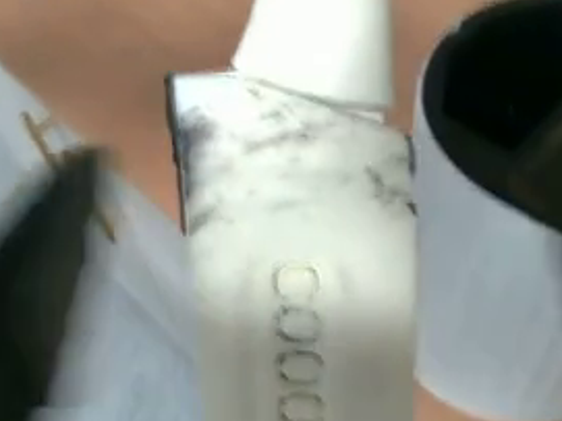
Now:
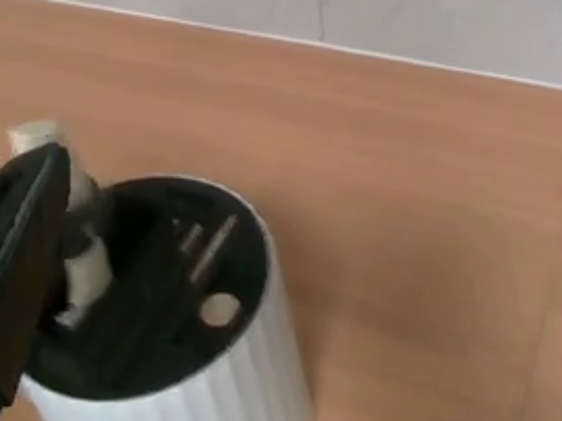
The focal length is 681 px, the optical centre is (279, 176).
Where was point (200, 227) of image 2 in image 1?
out of view
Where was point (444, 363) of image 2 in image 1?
out of view
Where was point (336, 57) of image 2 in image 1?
out of view
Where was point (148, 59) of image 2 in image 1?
out of view
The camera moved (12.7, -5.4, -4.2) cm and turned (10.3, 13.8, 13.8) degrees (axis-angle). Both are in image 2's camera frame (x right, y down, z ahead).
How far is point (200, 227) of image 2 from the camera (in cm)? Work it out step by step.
Same point in image 1: out of view, so can't triangulate
Estimated depth ≈ 38.6 cm
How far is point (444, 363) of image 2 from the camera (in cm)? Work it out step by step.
Same point in image 1: out of view, so can't triangulate
Estimated depth ≈ 48.6 cm
